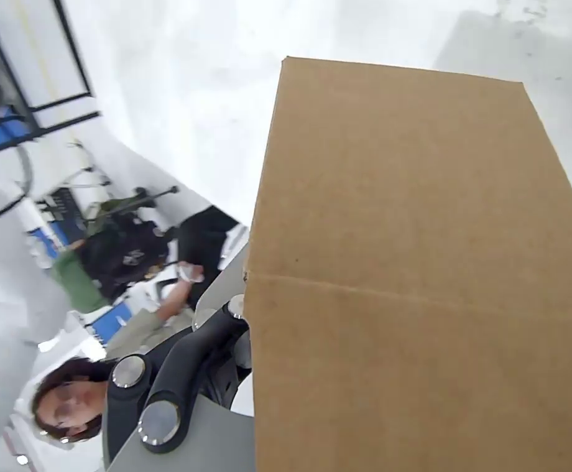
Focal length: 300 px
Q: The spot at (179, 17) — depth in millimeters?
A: 274
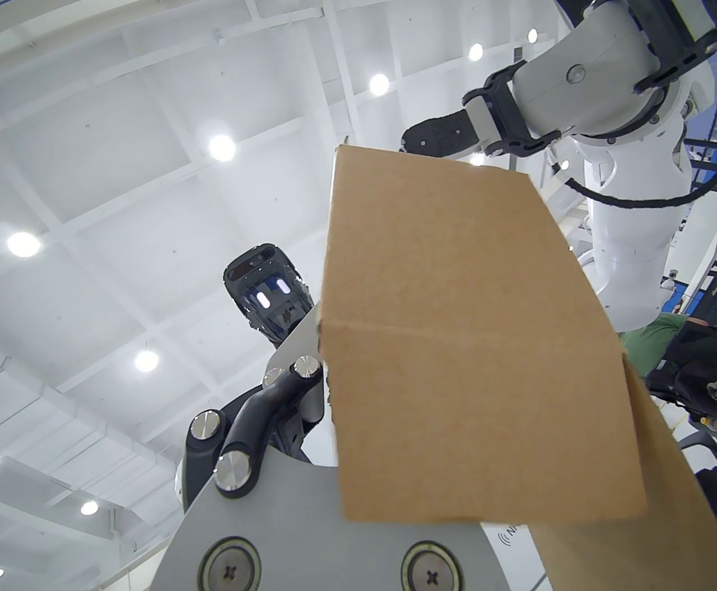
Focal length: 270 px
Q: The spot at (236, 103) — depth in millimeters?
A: 3308
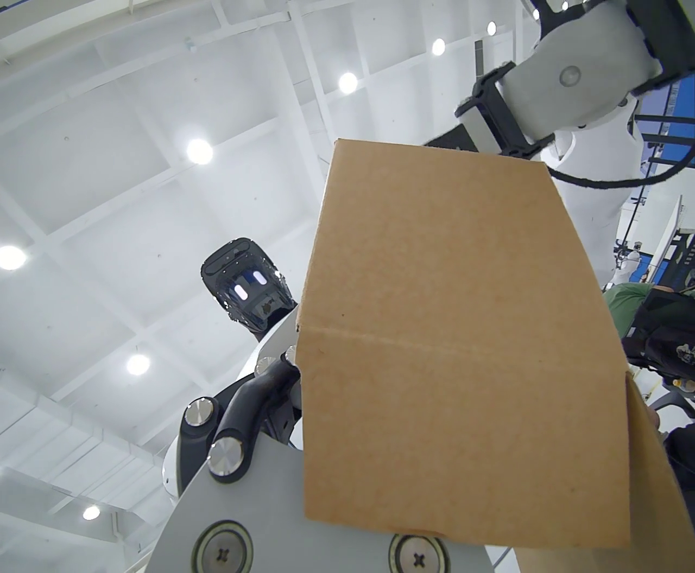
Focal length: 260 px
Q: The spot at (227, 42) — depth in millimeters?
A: 3122
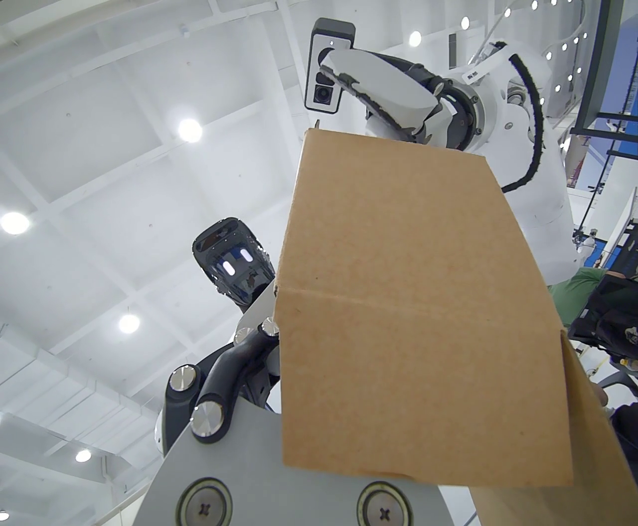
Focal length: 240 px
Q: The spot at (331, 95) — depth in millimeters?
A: 212
